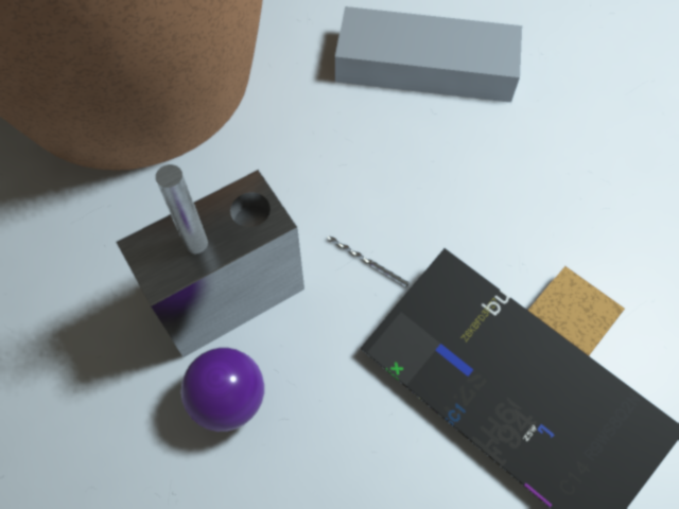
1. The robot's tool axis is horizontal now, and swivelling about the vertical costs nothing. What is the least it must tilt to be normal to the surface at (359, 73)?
roughly 0 deg
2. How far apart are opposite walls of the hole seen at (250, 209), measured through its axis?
roughly 2 centimeters
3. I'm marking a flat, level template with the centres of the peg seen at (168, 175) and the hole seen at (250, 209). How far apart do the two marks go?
roughly 3 centimeters
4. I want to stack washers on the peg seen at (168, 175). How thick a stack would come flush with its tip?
roughly 6 centimeters
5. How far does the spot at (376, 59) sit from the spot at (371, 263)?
roughly 14 centimeters
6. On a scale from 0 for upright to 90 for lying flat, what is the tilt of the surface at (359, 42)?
roughly 90 deg
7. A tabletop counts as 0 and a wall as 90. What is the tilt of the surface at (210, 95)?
roughly 78 deg
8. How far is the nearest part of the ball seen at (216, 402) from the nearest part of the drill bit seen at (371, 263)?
roughly 9 centimeters
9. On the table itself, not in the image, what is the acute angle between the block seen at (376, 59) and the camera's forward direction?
roughly 81 deg
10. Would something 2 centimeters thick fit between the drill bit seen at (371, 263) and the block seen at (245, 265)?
yes
